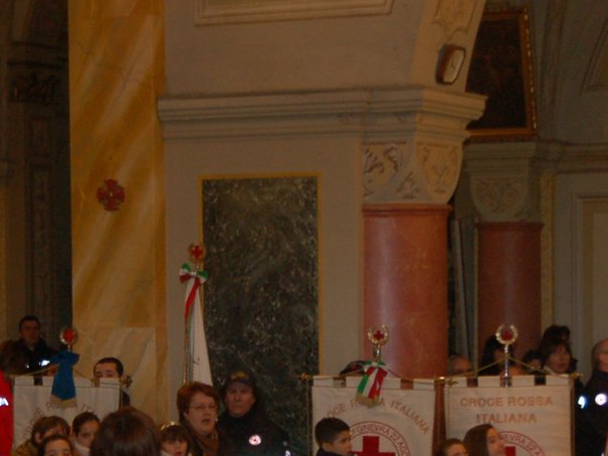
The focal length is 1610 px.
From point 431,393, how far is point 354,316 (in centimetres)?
96

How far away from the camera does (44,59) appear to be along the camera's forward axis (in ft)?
54.5

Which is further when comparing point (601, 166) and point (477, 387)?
point (601, 166)

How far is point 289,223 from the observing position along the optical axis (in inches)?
386

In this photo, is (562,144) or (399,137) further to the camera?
(562,144)

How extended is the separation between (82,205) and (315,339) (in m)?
1.78

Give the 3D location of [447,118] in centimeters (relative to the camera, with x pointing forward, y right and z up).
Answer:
(989, 87, 66)

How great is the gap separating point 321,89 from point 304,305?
1.30 metres

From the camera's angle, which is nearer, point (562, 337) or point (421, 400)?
point (421, 400)

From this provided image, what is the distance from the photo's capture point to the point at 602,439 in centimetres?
1021

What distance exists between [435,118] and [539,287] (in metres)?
5.61

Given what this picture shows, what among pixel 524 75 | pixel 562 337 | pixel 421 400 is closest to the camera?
pixel 421 400

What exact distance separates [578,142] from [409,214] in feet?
18.9

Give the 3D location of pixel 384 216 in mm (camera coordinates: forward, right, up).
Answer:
(9625, 477, 67)

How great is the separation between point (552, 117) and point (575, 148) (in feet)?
1.18

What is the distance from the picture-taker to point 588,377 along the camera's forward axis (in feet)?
47.6

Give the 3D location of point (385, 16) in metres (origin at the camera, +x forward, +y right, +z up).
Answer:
(9.61, 0.48, 1.24)

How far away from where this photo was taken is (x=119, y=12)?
404 inches

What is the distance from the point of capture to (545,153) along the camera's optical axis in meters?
14.9

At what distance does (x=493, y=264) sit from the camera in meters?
15.0

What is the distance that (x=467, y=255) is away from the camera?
16089 millimetres

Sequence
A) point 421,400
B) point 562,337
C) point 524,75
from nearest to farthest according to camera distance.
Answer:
point 421,400 → point 562,337 → point 524,75

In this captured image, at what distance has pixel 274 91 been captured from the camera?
9.82 meters
